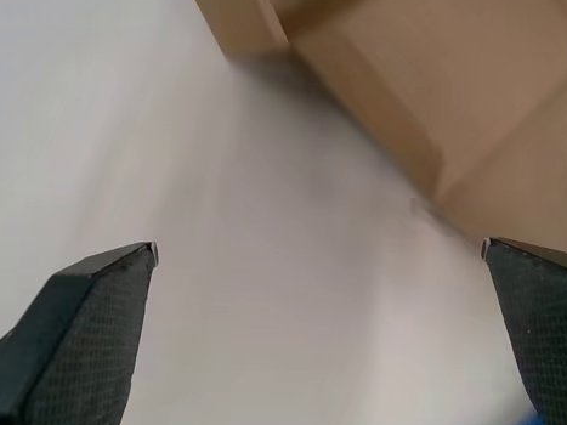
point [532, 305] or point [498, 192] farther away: Point [498, 192].
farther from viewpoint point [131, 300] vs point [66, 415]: Point [131, 300].
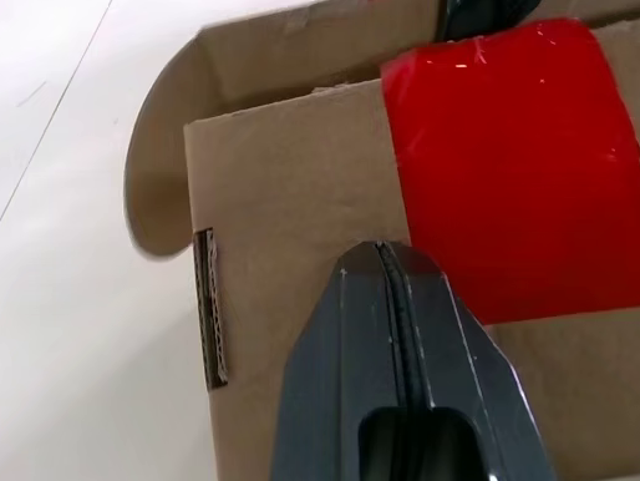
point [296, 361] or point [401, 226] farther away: Point [401, 226].
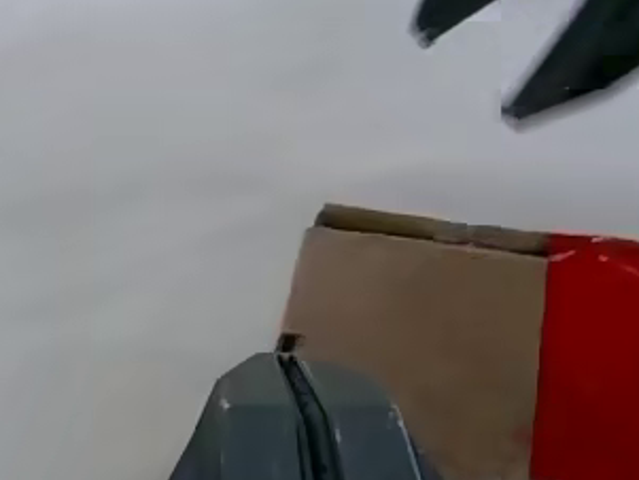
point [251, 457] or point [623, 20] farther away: Point [623, 20].
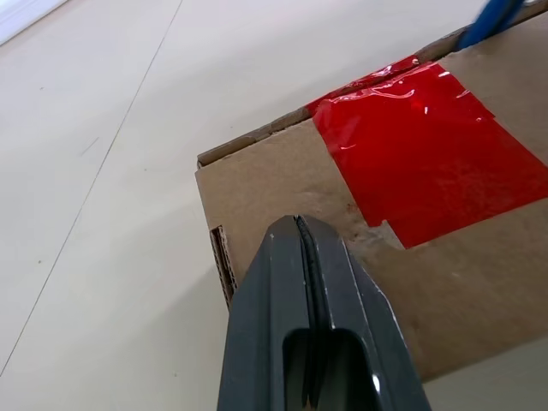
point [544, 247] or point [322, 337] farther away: Point [544, 247].
